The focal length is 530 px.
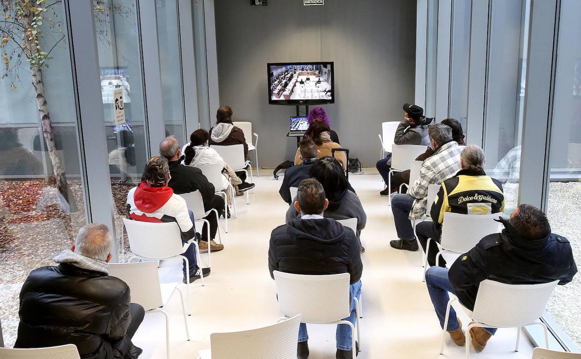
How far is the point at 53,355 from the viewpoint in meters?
2.23

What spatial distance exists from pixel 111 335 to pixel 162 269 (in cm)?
240

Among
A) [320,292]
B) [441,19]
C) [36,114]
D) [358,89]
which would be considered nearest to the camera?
[320,292]

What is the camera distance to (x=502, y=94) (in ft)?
17.9

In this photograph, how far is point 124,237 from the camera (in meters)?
4.84

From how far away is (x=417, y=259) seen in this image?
5.09 meters

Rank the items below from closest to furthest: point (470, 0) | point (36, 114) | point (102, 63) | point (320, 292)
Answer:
point (320, 292) < point (36, 114) < point (102, 63) < point (470, 0)

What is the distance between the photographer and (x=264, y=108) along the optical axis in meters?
9.51

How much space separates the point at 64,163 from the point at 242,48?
600 centimetres

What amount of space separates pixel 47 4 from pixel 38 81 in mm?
582

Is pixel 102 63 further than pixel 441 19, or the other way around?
pixel 441 19

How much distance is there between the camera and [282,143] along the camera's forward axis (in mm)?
9609

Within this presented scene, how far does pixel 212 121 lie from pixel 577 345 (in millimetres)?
6876

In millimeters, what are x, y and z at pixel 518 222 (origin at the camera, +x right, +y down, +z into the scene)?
(1182, 223, 2723)

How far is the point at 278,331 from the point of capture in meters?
2.42

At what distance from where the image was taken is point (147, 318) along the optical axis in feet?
13.1

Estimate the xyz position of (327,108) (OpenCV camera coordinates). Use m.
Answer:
(0.67, -1.28, 9.45)

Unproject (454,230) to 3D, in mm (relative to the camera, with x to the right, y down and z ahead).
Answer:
(1197, 373, 3848)

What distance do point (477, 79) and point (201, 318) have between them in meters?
4.09

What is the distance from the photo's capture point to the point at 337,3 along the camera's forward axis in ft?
29.7

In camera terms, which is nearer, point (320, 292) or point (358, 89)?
point (320, 292)

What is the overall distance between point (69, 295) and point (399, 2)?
26.2 ft

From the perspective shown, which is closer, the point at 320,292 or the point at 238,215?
the point at 320,292
